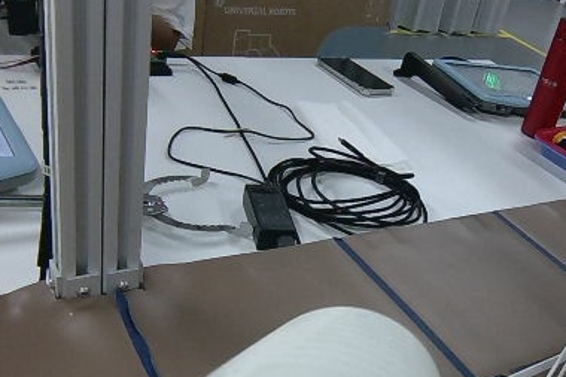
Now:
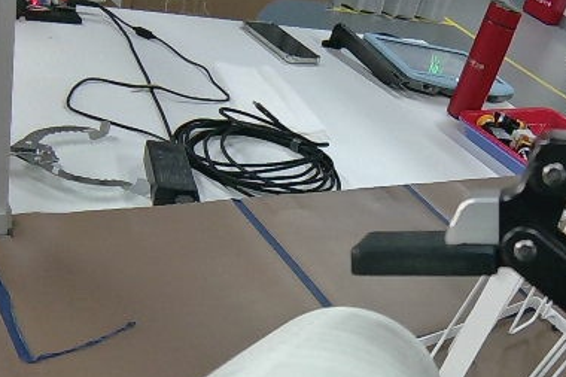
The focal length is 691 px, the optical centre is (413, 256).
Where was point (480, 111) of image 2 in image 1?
[554, 128]
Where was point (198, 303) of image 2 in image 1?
hidden
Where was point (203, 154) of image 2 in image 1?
[296, 193]
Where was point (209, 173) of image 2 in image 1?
[304, 212]
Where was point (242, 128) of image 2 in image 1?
[329, 165]
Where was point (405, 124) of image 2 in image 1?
[482, 147]
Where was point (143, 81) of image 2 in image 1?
[233, 125]
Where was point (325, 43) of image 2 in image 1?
[396, 73]
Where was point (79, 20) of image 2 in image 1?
[170, 71]
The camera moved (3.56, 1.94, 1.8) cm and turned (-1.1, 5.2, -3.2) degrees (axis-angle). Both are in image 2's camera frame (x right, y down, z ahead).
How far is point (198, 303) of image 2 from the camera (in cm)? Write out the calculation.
Match in image 1: hidden, so can't triangulate
Depth by eye ~ 56.9 cm
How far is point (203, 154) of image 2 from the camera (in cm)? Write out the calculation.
Match in image 1: (296, 193)
Lens distortion: small
Without the rotation = (296, 193) rotated by (1.1, -5.2, 3.2) degrees = (234, 170)
Disparity in x = 234 - 203 = 31 px
Pixels from centre = 234 - 413 = -179 px
Depth = (focal length * move right - pixels from centre * move ahead) / disparity = (691 * 3.56 - (-179) * 1.8) / 31 = (2459.96 - (-322.2)) / 31 = 2782.16 / 31 = 89.7 cm
